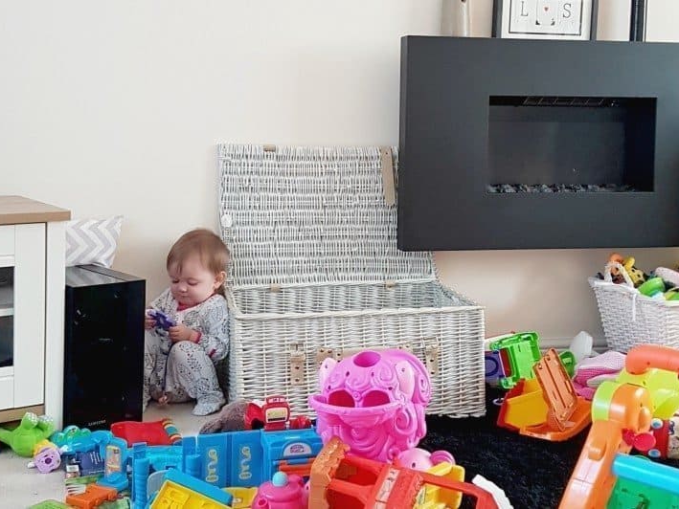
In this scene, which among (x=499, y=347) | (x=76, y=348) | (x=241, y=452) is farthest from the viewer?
(x=499, y=347)

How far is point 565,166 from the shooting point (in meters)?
2.91

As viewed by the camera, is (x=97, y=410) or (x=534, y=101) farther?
(x=534, y=101)

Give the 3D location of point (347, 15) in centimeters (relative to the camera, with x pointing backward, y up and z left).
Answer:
(-276, 69, -2)

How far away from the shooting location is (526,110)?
286 centimetres

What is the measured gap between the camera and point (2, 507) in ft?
5.94

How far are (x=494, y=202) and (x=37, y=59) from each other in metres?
1.31

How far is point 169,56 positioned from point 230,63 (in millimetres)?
168

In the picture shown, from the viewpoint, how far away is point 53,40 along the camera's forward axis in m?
2.52

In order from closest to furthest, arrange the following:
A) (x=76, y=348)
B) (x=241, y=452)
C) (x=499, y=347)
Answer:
(x=241, y=452) < (x=76, y=348) < (x=499, y=347)

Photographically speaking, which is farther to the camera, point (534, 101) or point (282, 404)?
point (534, 101)

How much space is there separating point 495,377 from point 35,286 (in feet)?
3.98

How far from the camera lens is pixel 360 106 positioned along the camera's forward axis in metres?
2.80

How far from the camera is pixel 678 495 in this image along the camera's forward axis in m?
1.44

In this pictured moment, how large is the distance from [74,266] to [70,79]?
0.50 metres

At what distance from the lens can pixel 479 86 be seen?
2.70 m

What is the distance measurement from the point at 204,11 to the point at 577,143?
1.18 metres

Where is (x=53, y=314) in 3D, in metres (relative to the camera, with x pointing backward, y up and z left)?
(-2.16, -0.13, 0.65)

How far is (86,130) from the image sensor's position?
2577mm

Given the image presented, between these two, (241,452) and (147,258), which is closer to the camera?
(241,452)

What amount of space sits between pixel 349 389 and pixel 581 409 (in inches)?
29.5

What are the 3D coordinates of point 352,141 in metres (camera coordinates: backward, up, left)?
(-2.82, 0.33, -0.04)

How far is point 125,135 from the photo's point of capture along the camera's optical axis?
2.61 metres
